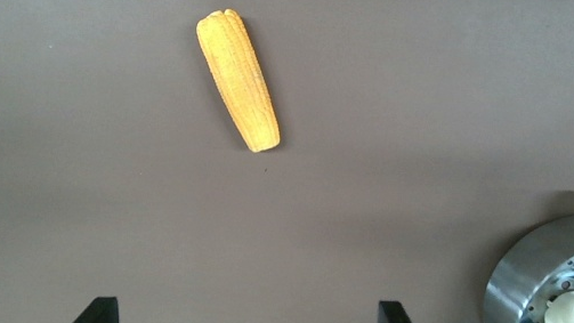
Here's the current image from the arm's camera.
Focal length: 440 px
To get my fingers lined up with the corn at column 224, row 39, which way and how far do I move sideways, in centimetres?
left: 4.5cm
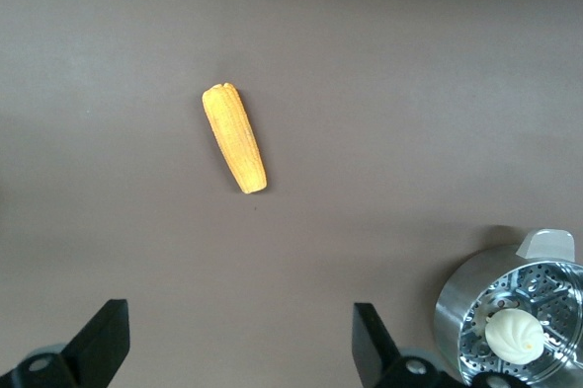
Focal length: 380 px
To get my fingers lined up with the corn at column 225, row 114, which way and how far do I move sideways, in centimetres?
left: 4.4cm
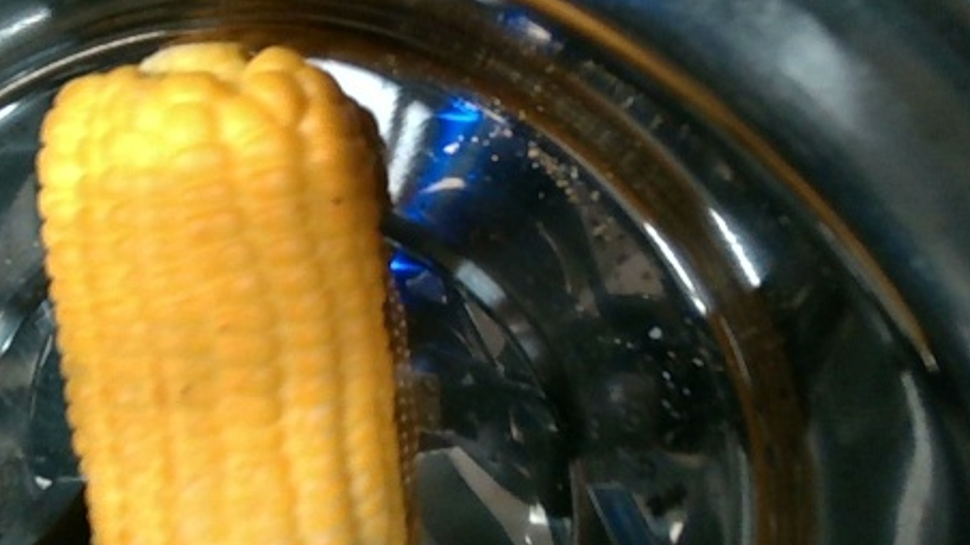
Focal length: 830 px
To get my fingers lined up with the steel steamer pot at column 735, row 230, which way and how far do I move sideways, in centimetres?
right: 7.1cm
